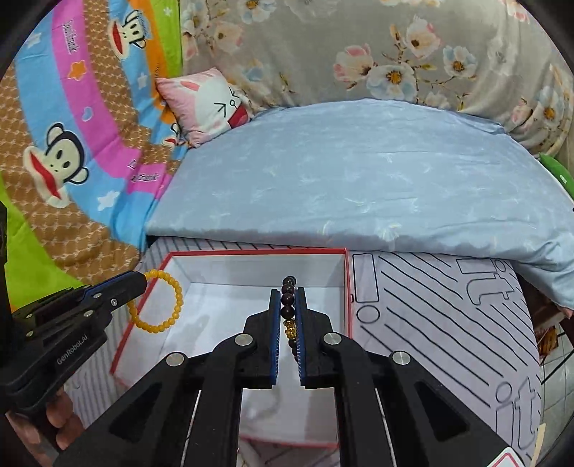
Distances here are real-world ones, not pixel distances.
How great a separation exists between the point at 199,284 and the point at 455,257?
0.38 metres

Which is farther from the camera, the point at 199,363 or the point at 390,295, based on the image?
the point at 390,295

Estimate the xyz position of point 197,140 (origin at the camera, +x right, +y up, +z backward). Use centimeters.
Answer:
(-34.7, 38.5, -74.0)

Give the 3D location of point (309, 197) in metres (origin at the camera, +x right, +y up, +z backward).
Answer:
(0.034, 0.072, -0.360)

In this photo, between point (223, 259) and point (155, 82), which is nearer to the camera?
point (223, 259)

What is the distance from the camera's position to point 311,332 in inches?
3.20

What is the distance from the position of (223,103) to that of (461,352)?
1.02m

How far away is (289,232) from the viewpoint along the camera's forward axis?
307 mm

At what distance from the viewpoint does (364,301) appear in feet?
0.80

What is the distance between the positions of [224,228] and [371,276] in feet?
0.74

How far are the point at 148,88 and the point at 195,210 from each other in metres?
0.61

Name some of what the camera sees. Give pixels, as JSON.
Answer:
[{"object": "dark bead bracelet", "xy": [288, 310]}]

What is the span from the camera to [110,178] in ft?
1.39

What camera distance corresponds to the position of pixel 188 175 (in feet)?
1.77

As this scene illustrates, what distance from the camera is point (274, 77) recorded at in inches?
31.14

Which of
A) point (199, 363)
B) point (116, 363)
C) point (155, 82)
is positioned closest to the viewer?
point (199, 363)

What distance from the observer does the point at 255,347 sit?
7.3cm

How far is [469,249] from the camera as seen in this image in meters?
0.24
